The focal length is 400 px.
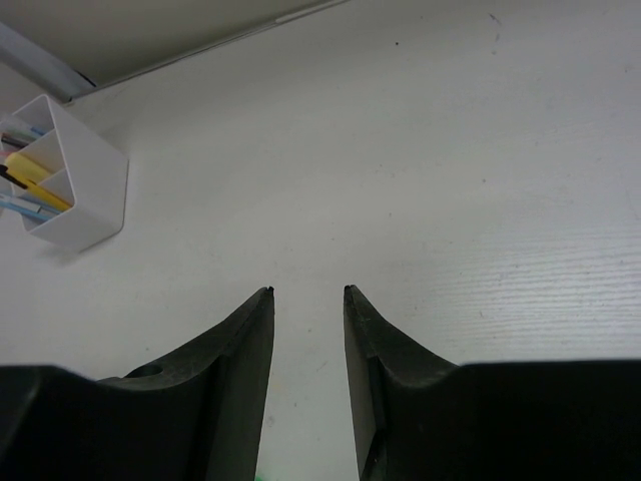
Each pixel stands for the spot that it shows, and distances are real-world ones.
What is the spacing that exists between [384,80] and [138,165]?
0.377 metres

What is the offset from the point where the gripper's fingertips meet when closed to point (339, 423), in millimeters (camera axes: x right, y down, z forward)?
(18, 123, 163)

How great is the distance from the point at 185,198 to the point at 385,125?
0.266 metres

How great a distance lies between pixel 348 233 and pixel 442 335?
0.427ft

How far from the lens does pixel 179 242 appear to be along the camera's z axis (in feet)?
1.571

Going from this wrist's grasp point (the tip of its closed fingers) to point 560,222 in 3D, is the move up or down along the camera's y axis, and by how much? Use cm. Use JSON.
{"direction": "up", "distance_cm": 3.5}

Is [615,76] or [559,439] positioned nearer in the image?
[559,439]

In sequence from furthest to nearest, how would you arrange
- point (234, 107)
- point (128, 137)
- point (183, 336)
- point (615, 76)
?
point (128, 137), point (234, 107), point (183, 336), point (615, 76)

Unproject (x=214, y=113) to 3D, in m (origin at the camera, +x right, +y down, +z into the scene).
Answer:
(-0.153, -0.184, 0.560)

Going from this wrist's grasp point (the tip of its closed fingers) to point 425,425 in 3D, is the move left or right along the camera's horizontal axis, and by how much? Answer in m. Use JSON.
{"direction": "right", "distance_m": 0.017}

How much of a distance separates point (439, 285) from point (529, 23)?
11.49 inches

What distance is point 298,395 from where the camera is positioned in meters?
0.336

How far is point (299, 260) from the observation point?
39.4cm

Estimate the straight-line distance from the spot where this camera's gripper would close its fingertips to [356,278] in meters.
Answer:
0.214

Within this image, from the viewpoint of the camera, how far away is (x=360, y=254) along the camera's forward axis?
368 millimetres

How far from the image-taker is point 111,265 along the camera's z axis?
1.693 feet

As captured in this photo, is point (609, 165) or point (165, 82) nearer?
point (609, 165)

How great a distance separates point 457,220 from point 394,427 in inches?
12.25

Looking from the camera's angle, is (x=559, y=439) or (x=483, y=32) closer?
(x=559, y=439)

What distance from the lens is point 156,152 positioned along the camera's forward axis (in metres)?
0.582

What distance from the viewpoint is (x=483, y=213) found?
13.19 inches

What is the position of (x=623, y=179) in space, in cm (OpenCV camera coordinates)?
(23.1, -4.9, 30.0)

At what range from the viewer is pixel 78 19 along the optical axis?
27.56 inches

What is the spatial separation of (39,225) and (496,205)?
52.6cm

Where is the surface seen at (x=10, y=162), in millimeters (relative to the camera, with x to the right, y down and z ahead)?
(-401, -103, 502)

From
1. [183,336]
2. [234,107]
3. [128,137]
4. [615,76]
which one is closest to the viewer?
[615,76]

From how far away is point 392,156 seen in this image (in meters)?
0.400
